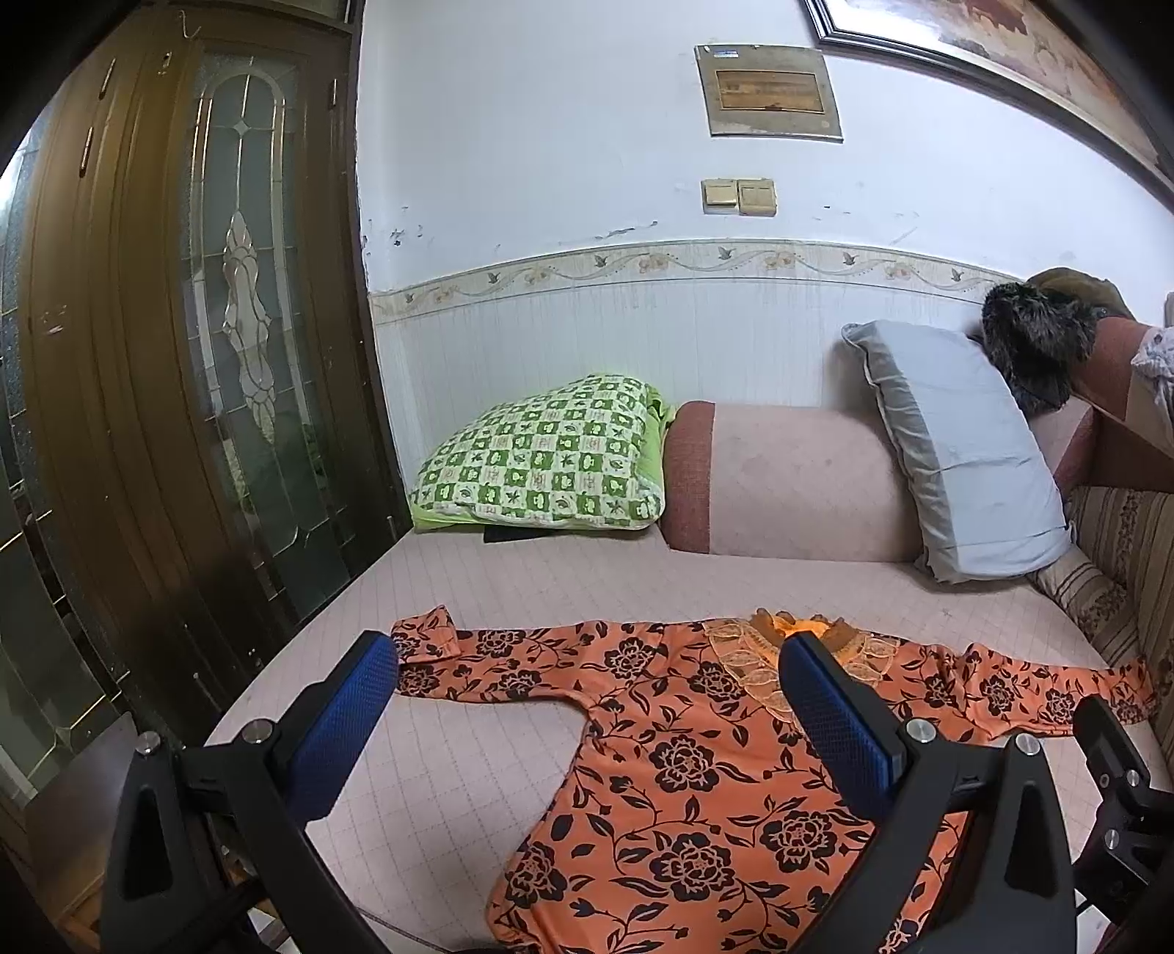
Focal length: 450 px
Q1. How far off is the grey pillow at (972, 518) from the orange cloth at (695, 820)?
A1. The real-world distance between the orange cloth at (695, 820) and the grey pillow at (972, 518) is approximately 24.5 in.

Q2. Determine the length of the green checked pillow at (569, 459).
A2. The actual length of the green checked pillow at (569, 459) is close to 18.5 in.

